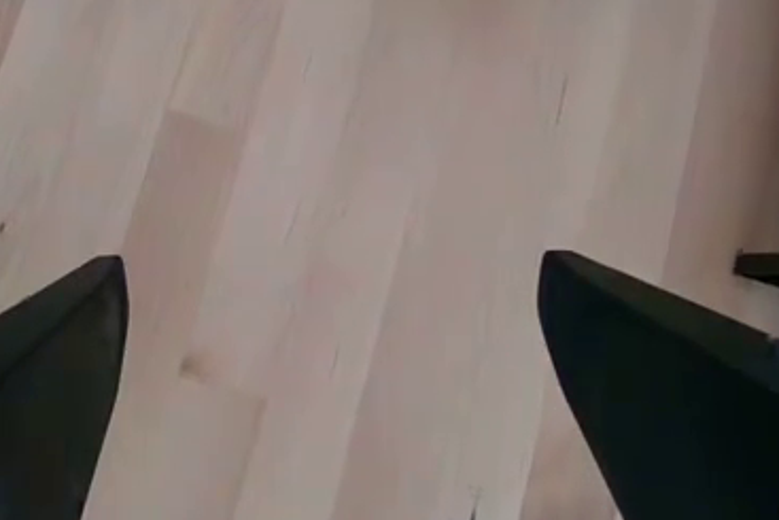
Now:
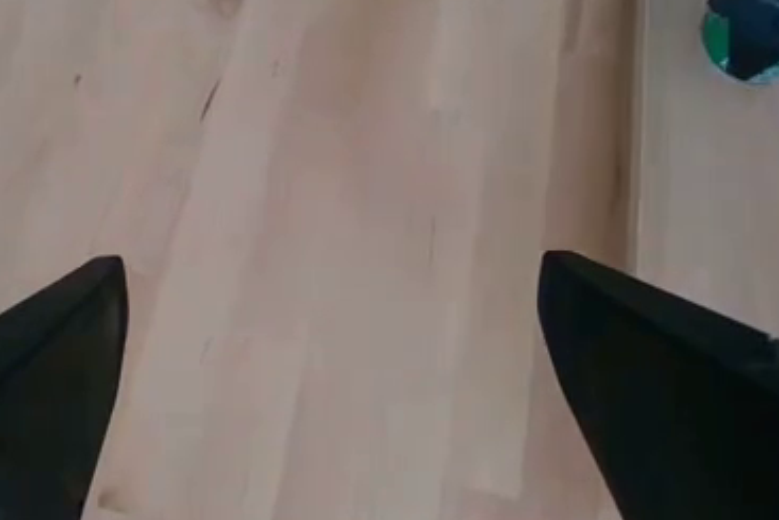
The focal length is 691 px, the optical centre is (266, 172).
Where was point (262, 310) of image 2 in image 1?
[360, 173]
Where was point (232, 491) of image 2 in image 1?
[324, 365]
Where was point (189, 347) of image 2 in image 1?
[279, 210]
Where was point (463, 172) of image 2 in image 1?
[608, 16]
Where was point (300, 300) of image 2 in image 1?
[405, 162]
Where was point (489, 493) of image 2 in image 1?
hidden
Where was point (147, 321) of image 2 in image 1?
[232, 181]
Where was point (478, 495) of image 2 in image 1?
hidden
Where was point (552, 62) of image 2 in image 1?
out of view
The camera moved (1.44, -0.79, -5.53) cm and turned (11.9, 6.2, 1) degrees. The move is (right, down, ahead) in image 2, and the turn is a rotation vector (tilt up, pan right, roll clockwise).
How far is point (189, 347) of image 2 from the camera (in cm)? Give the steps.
Same point in image 1: (279, 210)
Lens distortion: small
Corrected for the turn = (279, 210) rotated by (-11.9, -6.2, -1) degrees = (205, 359)
Shift in x = 205 - 189 = 16 px
Pixels from centre = 205 - 266 = -61 px
Depth = (focal length * move right - pixels from centre * move ahead) / shift = (691 * 1.44 - (-61) * (-5.53)) / 16 = (995.04 - 337.33) / 16 = 657.71 / 16 = 41.1 cm
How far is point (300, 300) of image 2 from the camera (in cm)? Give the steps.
Same point in image 1: (405, 162)
Lens distortion: small
Corrected for the turn = (405, 162) rotated by (-11.9, -6.2, -1) degrees = (331, 305)
Shift in x = 331 - 300 = 31 px
Pixels from centre = 331 - 266 = 65 px
Depth = (focal length * move right - pixels from centre * move ahead) / shift = (691 * 1.44 - 65 * (-5.53)) / 31 = (995.04 - (-359.45)) / 31 = 1354.49 / 31 = 43.7 cm
